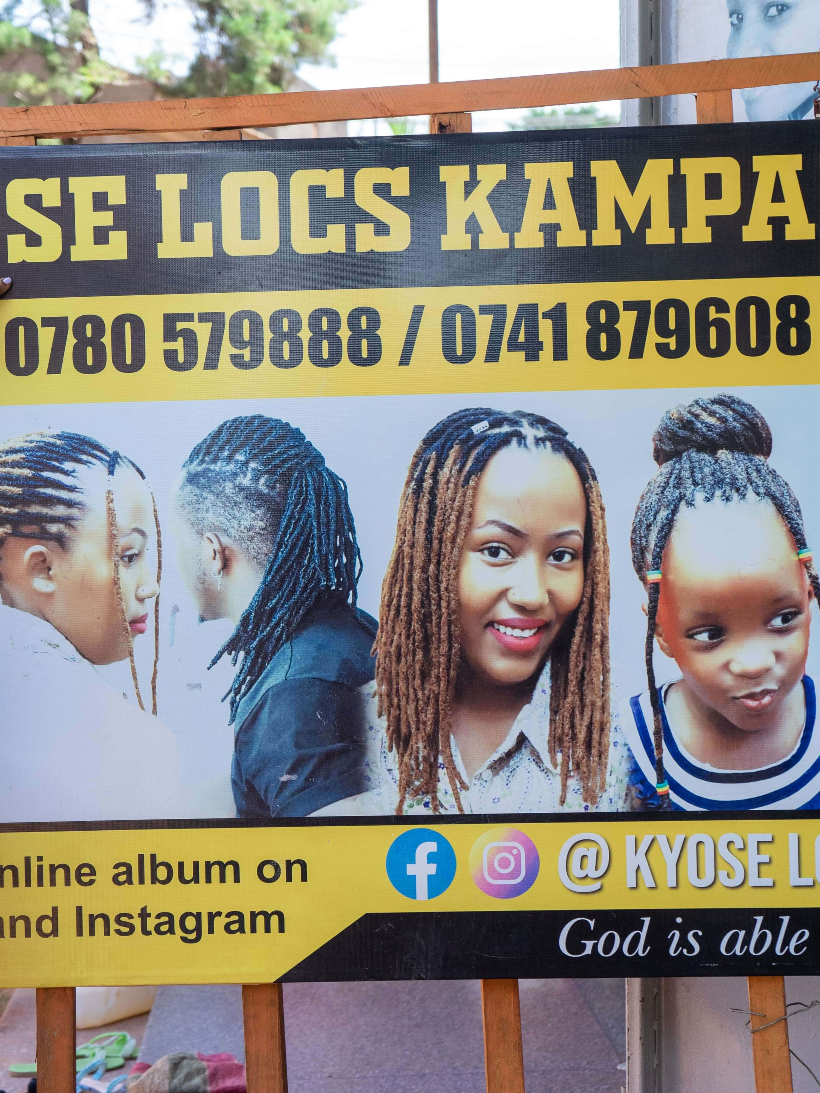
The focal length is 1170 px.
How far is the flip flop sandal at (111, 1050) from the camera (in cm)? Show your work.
Edges: (77, 1056), (138, 1046)
Actual span ≈ 17.6 cm
Apparent span = sqrt((138 - 77)^2 + (1056 - 1046)^2) = 62 px
Depth = focal length * actual span / apparent span = 1170 * 17.6 / 62 = 332.1 cm
